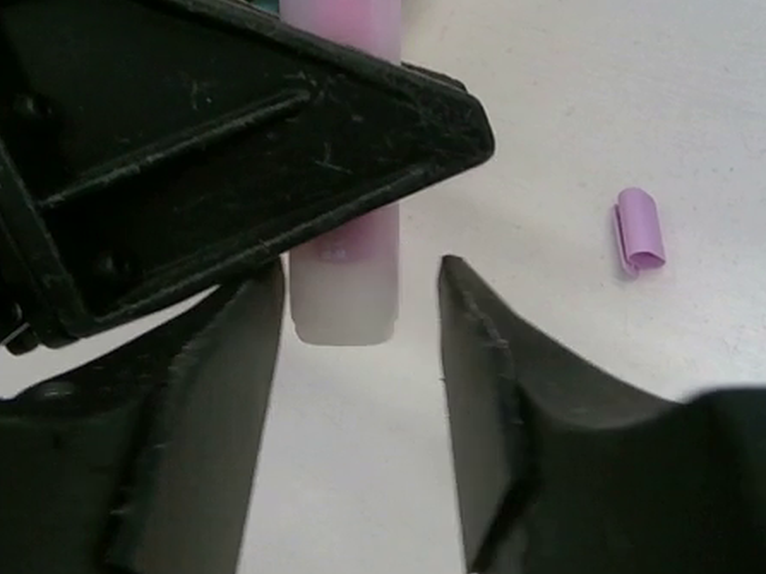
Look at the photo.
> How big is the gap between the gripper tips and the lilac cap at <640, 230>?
about 23.0 cm
